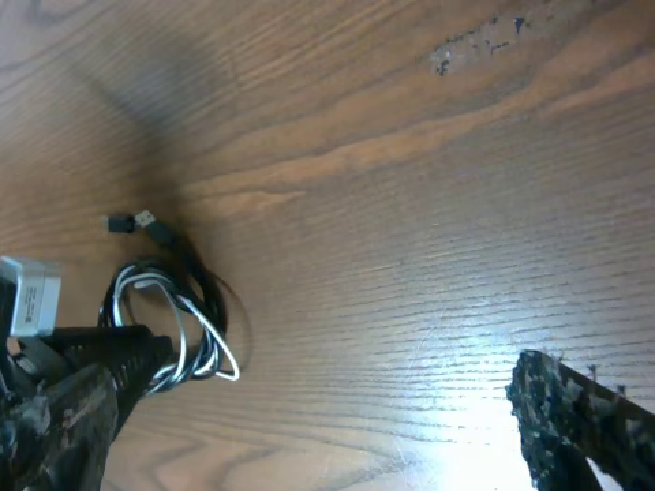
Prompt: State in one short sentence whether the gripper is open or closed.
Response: The gripper is open.

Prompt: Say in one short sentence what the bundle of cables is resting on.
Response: The bundle of cables is on a brown wooden surface.

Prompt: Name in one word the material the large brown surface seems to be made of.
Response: Wood

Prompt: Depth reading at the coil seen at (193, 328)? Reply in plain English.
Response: It's about 14.3 inches away.

